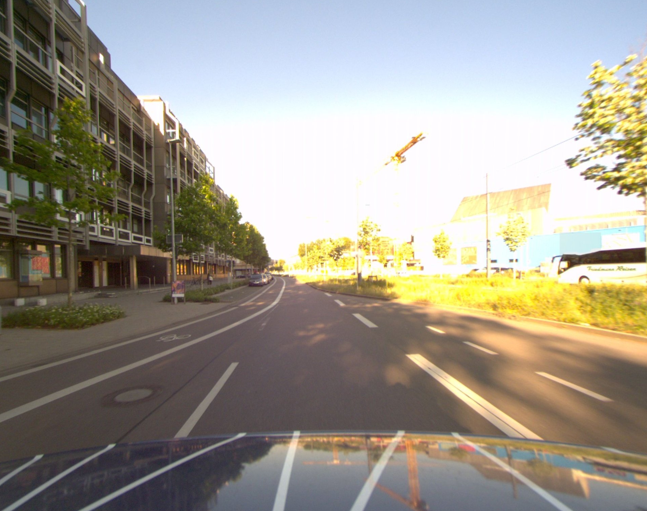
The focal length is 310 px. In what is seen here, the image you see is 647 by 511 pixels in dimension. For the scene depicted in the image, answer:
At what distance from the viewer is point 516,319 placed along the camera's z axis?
9.19m

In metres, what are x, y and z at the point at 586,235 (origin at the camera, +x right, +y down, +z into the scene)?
(48.44, -3.44, 62.43)

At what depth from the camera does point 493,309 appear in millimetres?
11266

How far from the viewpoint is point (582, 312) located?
915cm

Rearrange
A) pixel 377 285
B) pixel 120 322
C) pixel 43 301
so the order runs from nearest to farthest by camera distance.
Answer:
pixel 120 322
pixel 43 301
pixel 377 285

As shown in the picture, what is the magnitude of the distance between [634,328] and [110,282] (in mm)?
33627

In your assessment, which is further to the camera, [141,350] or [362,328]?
[362,328]

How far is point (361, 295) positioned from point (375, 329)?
10.7 metres

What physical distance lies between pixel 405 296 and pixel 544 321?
782 cm

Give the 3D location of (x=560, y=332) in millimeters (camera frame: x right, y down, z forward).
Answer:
(5657, 1885, 7856)

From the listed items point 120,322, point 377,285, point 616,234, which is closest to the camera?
point 120,322

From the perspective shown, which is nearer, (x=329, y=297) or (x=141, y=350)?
(x=141, y=350)

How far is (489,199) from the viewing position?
2918cm

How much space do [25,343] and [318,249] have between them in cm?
4958

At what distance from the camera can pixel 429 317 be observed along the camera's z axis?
10.8m

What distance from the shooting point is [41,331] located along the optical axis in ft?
28.8

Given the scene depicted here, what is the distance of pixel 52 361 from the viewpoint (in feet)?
19.6

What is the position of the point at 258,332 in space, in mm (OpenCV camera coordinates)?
(-1966, 2296, 8852)

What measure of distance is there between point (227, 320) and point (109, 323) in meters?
4.10

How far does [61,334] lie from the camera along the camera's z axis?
8461 mm

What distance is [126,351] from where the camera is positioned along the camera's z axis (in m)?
6.86

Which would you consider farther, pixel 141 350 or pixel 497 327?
pixel 497 327

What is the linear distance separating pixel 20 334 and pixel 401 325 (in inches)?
450
